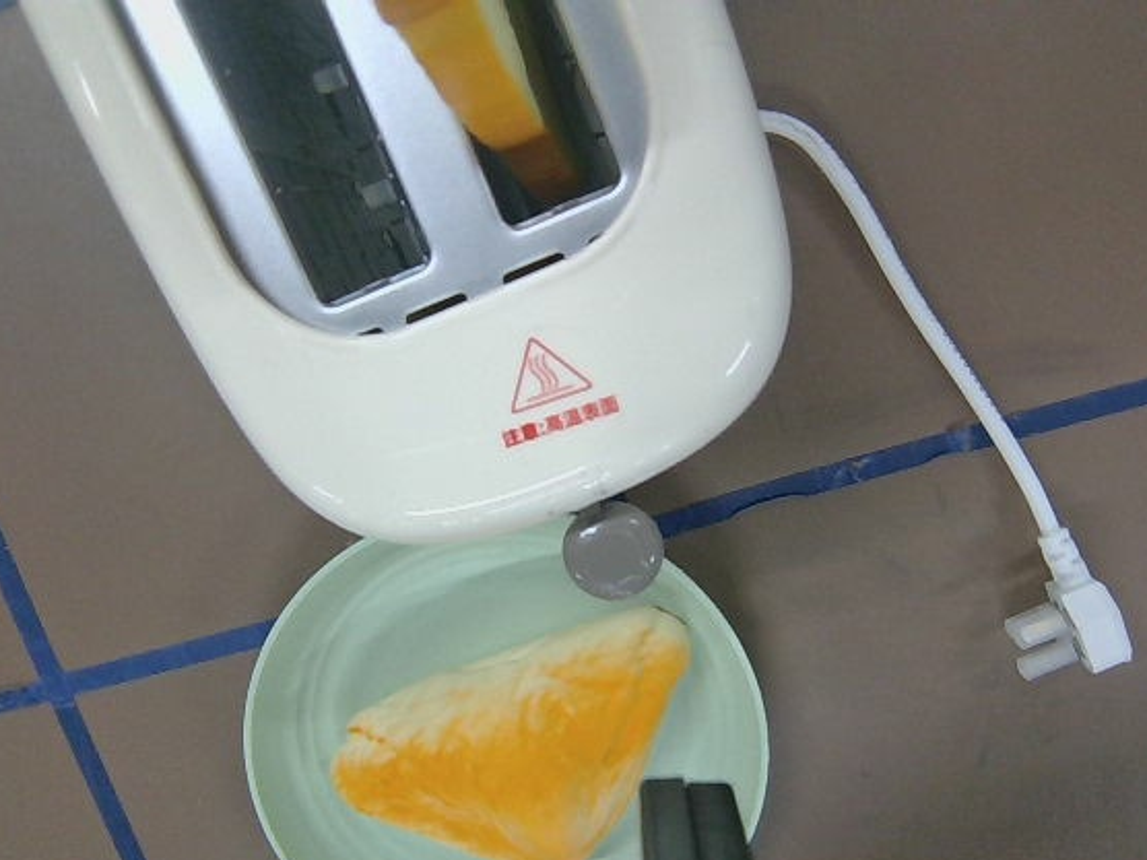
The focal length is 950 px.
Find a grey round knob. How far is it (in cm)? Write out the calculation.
Location: (613, 547)
Edge pixels: (564, 551), (663, 551)
Size in pixels = 663 - 564 = 99 px
Physical size ≈ 2.4 cm
Distance from the camera = focal length · physical size / size in pixels = 950 · 2.4 / 99 = 23.0 cm
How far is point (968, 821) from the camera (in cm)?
39.1
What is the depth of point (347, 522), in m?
0.208
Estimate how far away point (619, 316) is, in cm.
19.3
